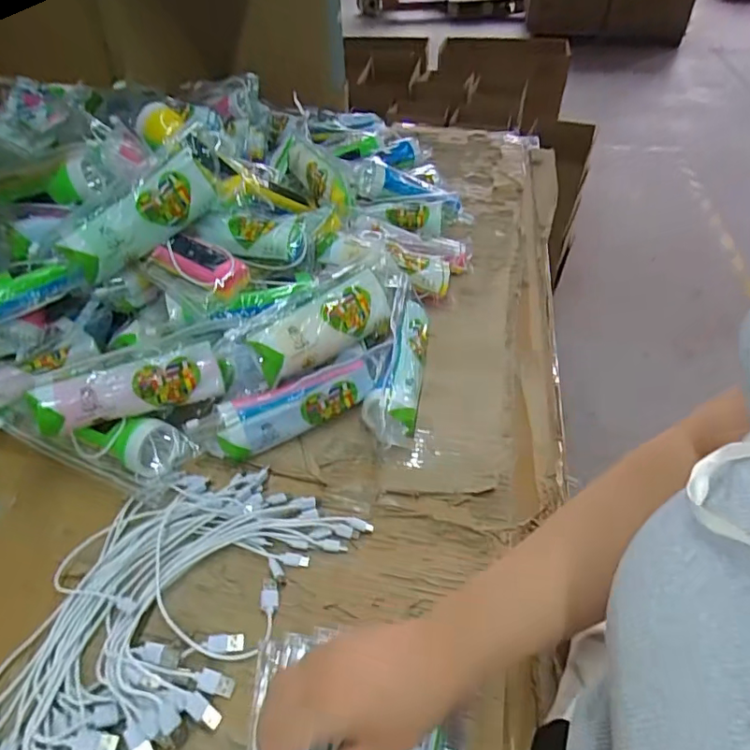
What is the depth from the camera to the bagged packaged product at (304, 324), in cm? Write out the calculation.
Opposite edges: (221, 371), (388, 295)
Real size parallel to the image plane ≈ 19.9 cm
Size in pixels = √((388 − 221)² + (371 − 295)²) = 183 px
Focal length ≈ 540 px
Depth = focal length × real size ÷ size in pixels = 540 × 19.9 ÷ 183 = 58.7 cm
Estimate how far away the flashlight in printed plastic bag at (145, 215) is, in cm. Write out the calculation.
Opposite edges: (72, 266), (205, 171)
Real size parallel to the image plane ≈ 17.6 cm
Size in pixels = √((205 − 72)² + (266 − 171)²) = 163 px
Depth = focal length × real size ÷ size in pixels = 540 × 17.6 ÷ 163 = 58.3 cm
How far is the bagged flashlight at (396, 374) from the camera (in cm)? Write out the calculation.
Opposite edges: (408, 281), (384, 447)
Real size parallel to the image plane ≈ 18.3 cm
Size in pixels = √((408 − 384)² + (447 − 281)²) = 168 px
Depth = focal length × real size ÷ size in pixels = 540 × 18.3 ÷ 168 = 58.8 cm
